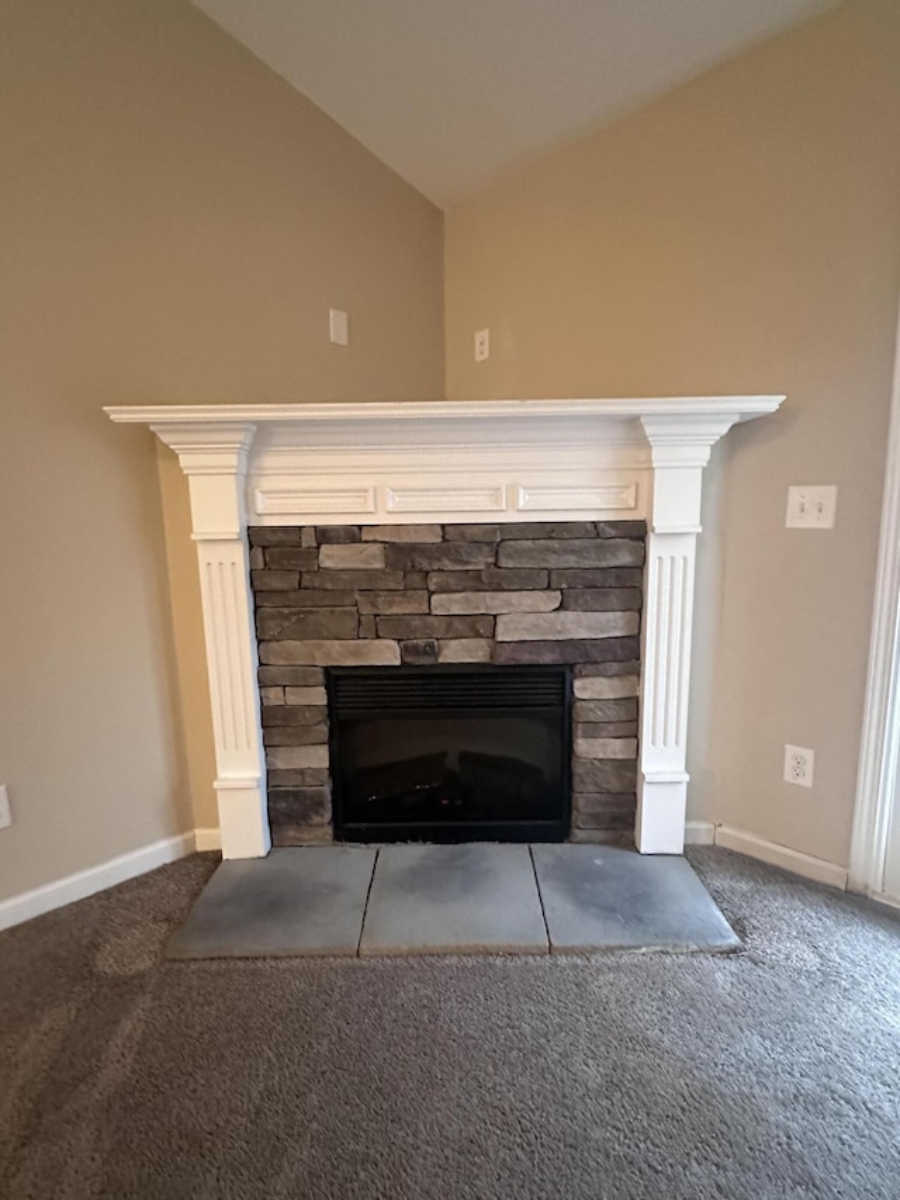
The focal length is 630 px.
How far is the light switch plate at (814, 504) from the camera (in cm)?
181.3
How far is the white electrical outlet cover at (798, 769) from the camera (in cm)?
193.1
